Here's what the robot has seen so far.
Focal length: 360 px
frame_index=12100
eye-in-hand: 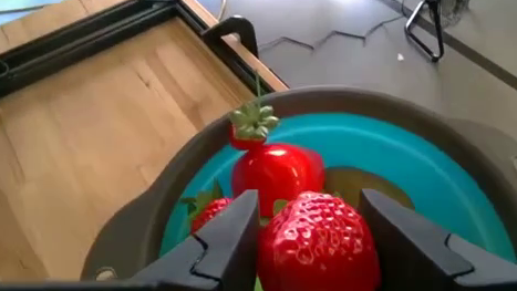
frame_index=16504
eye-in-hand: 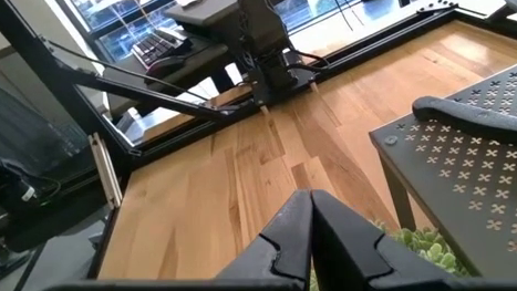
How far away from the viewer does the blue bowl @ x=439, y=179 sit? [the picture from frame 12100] 21 cm
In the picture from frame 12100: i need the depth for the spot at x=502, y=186 18 cm
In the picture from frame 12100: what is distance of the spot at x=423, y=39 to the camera 176 cm
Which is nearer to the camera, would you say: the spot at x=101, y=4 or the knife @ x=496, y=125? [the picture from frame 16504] the knife @ x=496, y=125
